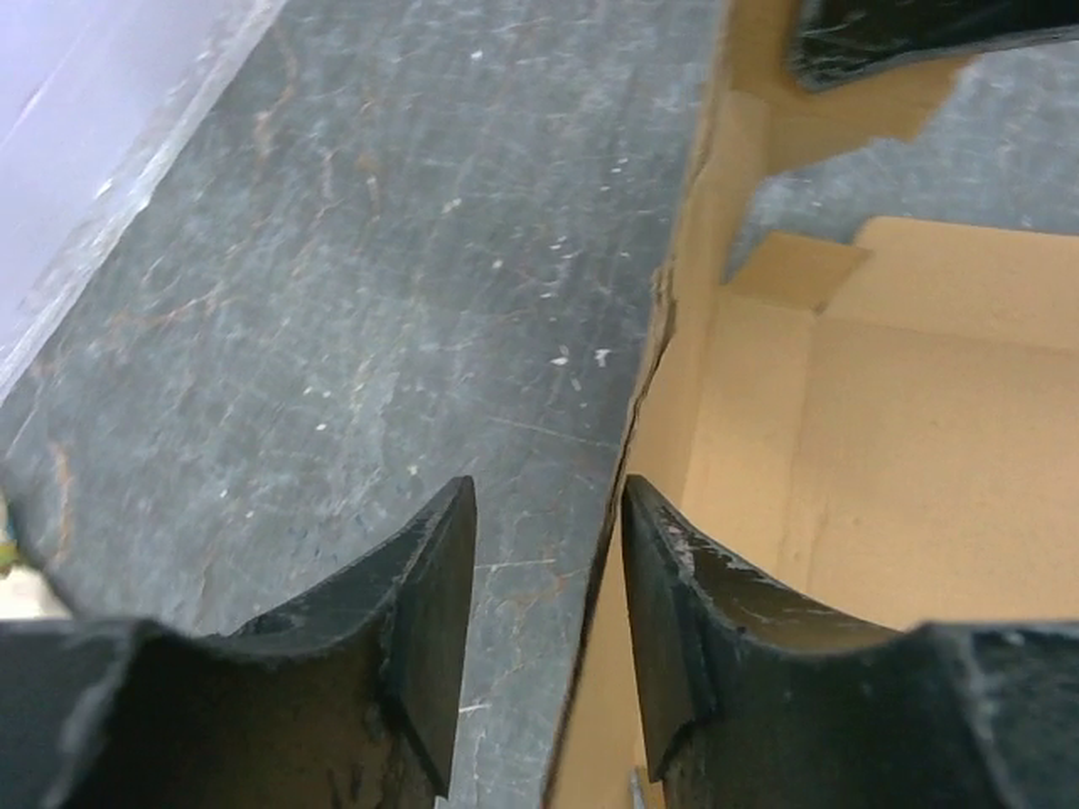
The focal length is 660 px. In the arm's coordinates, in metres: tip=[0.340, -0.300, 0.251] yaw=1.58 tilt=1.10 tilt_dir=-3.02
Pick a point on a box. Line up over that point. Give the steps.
Box: pixel (855, 412)
Spot straight below the gripper: (635, 521)
Offset right in the image: about 0.122 m
Offset up in the image: about 0.056 m
Image right, in the arm's axes = (cos(yaw), sin(yaw)) = (cos(1.58), sin(1.58)) = (-0.009, 1.000)
Image up, in the arm's axes = (-sin(yaw), cos(yaw)) = (-1.000, -0.009)
Move = offset right * image right + offset up * image up = 0.122 * (-0.009, 1.000) + 0.056 * (-1.000, -0.009) = (-0.057, 0.121) m
Target = tip + move = (0.340, -0.300) + (-0.057, 0.121) = (0.283, -0.179) m
Length of the move = sqrt((-0.057)^2 + 0.121^2) = 0.134 m
Lined up already (within 0.02 m)? 0.134 >= 0.02, so no
